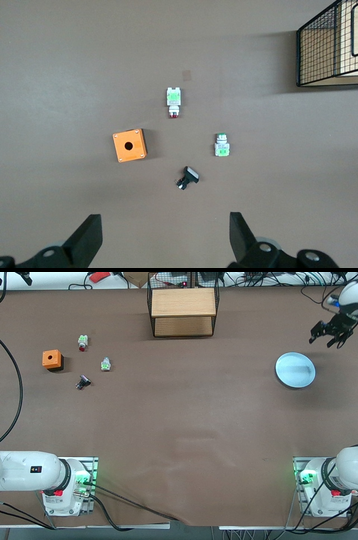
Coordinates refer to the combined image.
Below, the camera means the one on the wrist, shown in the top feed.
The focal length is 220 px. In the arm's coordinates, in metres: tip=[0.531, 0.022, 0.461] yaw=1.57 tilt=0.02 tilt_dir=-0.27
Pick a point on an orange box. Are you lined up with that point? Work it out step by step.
Orange box: at (129, 145)
Where the gripper would land: (178, 140)
Offset right in the picture ≈ -0.129 m
Offset up in the picture ≈ -0.005 m
Picture right, in the arm's axes = (cos(yaw), sin(yaw)) = (cos(1.57), sin(1.57)) = (0.001, 1.000)
Picture up, in the arm's axes = (-sin(yaw), cos(yaw)) = (-1.000, 0.001)
Move = offset right * picture right + offset up * picture up = -0.129 * (0.001, 1.000) + (-0.005) * (-1.000, 0.001) = (0.005, -0.129) m
New position = tip + move = (0.531, 0.022) + (0.005, -0.129) = (0.536, -0.107) m
Distance to move = sqrt(0.005^2 + (-0.129)^2) = 0.129 m
Lined up (within 0.02 m)? 0.129 >= 0.02, so no
